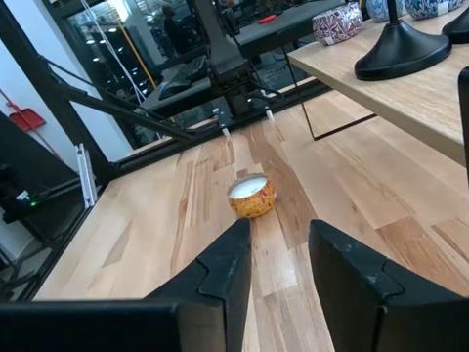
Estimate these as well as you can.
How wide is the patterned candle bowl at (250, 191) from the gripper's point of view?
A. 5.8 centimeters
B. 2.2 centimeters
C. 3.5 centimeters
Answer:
A
